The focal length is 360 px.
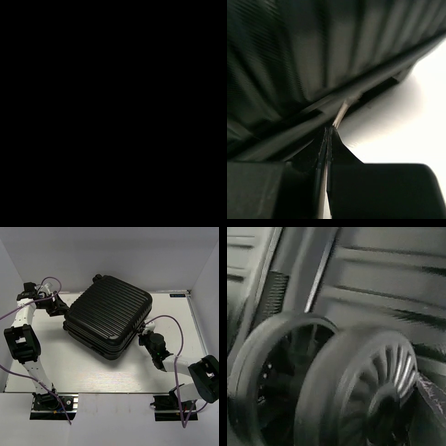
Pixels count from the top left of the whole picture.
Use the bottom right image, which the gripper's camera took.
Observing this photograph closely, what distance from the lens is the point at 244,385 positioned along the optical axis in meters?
0.11

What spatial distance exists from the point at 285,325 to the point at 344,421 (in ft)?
0.12

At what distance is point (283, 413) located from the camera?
115mm

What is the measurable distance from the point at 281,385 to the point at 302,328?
0.067 ft

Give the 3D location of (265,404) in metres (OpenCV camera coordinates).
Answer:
(-0.023, 0.022, 0.115)

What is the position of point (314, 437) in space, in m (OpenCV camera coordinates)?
(-0.006, 0.028, 0.100)

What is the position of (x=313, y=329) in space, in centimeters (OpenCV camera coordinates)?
(-0.8, -0.2, 12.1)

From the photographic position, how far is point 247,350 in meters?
0.12

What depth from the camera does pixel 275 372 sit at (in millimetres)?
117

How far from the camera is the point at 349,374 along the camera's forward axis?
101 mm

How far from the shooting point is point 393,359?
4.45 inches

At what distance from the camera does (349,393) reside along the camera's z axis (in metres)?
0.10

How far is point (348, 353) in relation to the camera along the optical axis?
0.10 metres

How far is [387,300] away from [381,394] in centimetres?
6.9

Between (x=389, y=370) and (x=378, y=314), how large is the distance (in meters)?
0.06

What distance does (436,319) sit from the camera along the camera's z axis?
153 mm
